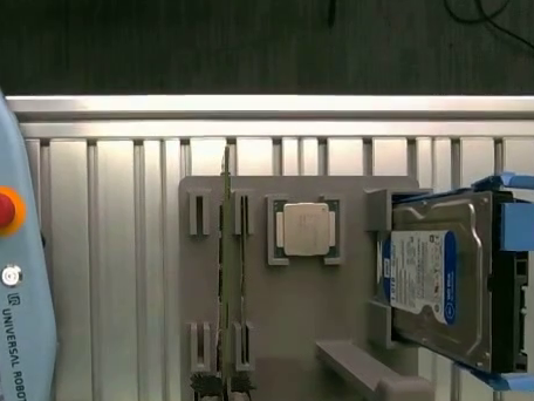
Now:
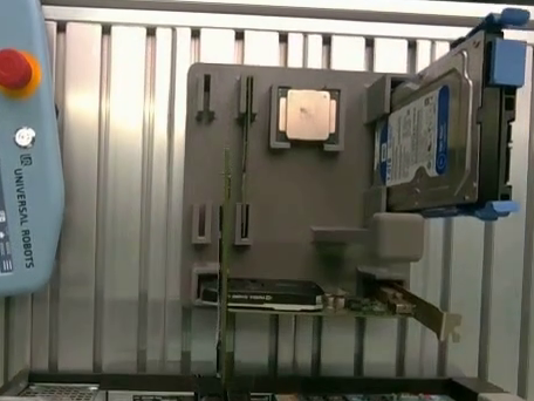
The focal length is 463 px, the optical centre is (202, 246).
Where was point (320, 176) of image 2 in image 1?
[321, 288]
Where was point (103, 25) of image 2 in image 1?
[88, 139]
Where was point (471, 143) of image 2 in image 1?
[482, 310]
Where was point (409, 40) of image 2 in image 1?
[408, 138]
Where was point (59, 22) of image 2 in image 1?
[42, 139]
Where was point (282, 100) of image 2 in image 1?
[279, 214]
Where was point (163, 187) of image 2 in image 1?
[158, 306]
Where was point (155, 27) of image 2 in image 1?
[142, 139]
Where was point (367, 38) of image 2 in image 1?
[364, 138]
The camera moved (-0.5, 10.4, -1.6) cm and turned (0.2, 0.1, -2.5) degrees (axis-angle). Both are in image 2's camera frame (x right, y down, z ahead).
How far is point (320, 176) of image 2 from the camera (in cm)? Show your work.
Same point in image 1: (321, 288)
Lens distortion: small
With the camera's turn undone = (321, 288) rotated by (-0.2, -0.1, 2.5) degrees = (318, 295)
Disparity in y = 295 - 176 = 119 px
Pixels from centre = 295 - 246 = 49 px
Depth = (focal length * move down - pixels from centre * move ahead) / disparity = (463 * 10.4 - 49 * (-1.6)) / 119 = (4815.2 - (-78.4)) / 119 = 4893.6 / 119 = 41.1 cm
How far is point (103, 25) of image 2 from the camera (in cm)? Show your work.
Same point in image 1: (88, 139)
Lens distortion: small
With the camera's turn undone = (88, 139) rotated by (-0.2, -0.1, 2.5) degrees = (92, 136)
Disparity in y = 136 - 25 = 111 px
Pixels from centre = 136 - 246 = -110 px
Depth = (focal length * move down - pixels from centre * move ahead) / disparity = (463 * 10.4 - (-110) * (-1.6)) / 111 = (4815.2 - 176) / 111 = 4639.2 / 111 = 41.8 cm
